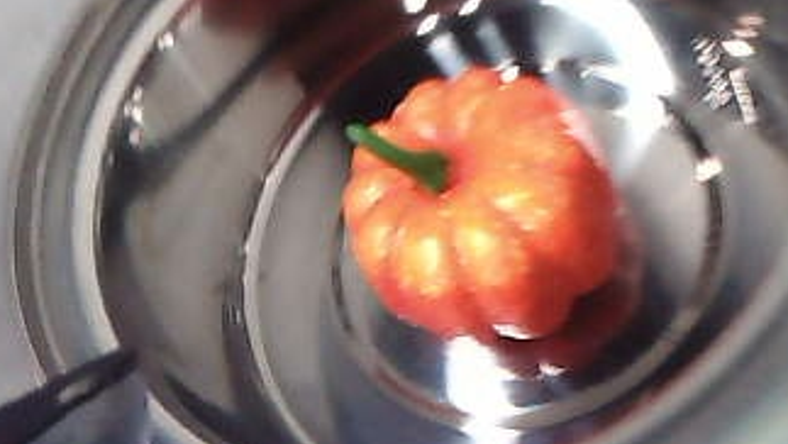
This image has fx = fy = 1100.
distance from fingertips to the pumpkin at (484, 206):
16.2 cm.
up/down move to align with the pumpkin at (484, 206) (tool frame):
4.4 cm down.
